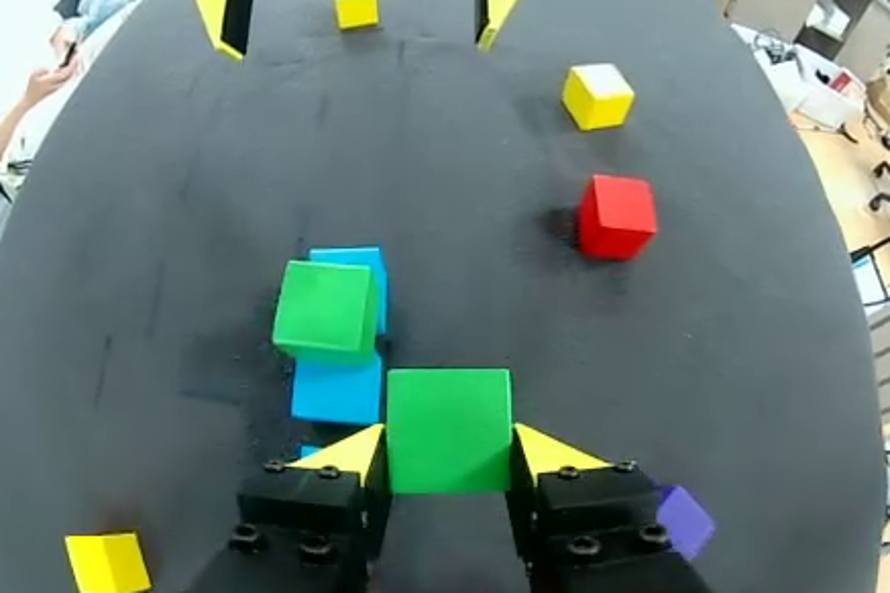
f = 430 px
From the image, the width of the green cube at pixel (x=449, y=412) is estimated at 3.1 centimetres.
Measured from the camera, the farther of the yellow cube at pixel (x=597, y=94) and the red cube at pixel (x=616, y=217) is the yellow cube.
Relative to the camera, the green cube at pixel (x=449, y=412) sits at a depth of 10.4 centimetres.
